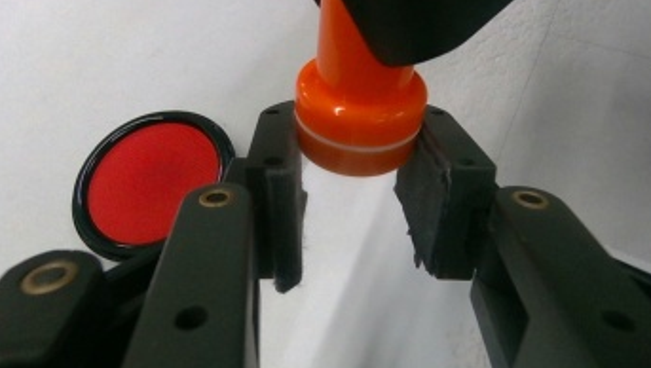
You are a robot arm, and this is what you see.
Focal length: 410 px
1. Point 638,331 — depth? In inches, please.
Approximately 2.0 in.
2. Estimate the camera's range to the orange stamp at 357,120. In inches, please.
Approximately 3.3 in.
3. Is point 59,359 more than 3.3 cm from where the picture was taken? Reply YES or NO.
YES.
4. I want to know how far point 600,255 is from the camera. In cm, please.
Approximately 6.3 cm.
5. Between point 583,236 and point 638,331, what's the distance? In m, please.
Approximately 0.020 m.
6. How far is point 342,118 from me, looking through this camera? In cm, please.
Approximately 8.3 cm.
